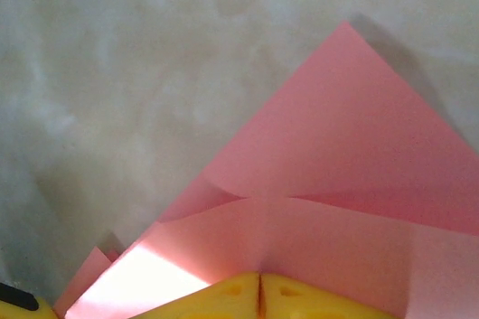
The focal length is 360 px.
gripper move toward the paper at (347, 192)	0.02 m to the right, 0.03 m up, 0.00 m back.
